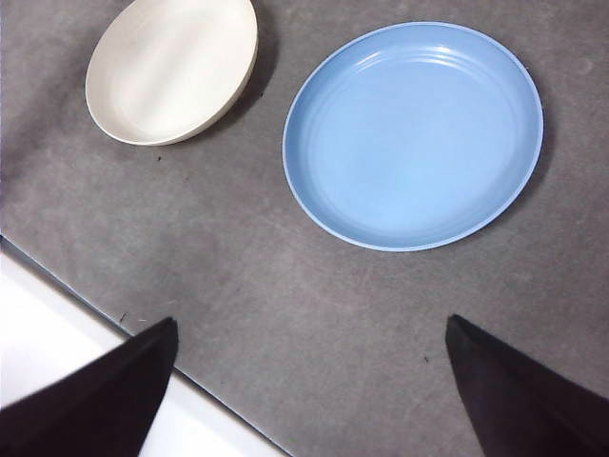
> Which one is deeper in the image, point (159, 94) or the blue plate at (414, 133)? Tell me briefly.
Farther: point (159, 94)
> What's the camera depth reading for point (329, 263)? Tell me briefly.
0.349m.
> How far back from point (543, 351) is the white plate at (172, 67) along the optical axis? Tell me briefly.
The white plate at (172, 67) sits 0.170m further back.
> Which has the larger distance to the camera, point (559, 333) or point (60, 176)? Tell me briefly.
Point (60, 176) lies farther out.
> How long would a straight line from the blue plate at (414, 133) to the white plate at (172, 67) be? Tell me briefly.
~0.270m
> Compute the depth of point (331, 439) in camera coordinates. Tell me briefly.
Estimated at 0.309m.
